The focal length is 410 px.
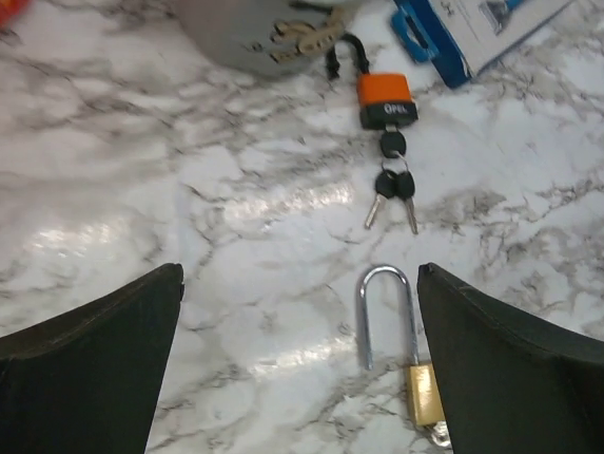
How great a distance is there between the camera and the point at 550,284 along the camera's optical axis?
1.292ft

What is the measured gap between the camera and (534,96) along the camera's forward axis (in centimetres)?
41.1

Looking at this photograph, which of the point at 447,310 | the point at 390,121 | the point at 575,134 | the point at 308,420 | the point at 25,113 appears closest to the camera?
the point at 447,310

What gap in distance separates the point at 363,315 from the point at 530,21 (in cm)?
31.4

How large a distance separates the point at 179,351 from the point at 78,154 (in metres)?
0.146

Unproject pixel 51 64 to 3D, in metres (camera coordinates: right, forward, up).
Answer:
(-0.164, 0.273, 0.106)

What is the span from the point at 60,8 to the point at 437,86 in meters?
0.302

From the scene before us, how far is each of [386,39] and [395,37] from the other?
11 mm

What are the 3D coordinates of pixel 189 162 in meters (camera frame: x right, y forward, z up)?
(-0.080, 0.295, 0.046)

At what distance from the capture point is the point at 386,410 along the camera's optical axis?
0.326m

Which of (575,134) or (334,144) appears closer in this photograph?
(334,144)

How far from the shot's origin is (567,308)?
1.306 ft

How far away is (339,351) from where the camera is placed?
31.8 cm

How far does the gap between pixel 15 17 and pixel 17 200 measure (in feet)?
0.389

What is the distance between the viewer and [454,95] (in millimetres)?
377

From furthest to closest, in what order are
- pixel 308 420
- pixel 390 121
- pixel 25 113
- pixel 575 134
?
1. pixel 575 134
2. pixel 390 121
3. pixel 308 420
4. pixel 25 113

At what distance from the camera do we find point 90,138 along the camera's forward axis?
0.907ft

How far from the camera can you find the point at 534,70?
415 millimetres

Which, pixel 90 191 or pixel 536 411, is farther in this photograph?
pixel 90 191

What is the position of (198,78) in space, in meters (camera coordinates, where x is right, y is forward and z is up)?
(-0.075, 0.303, 0.109)

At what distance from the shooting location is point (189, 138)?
0.297 m
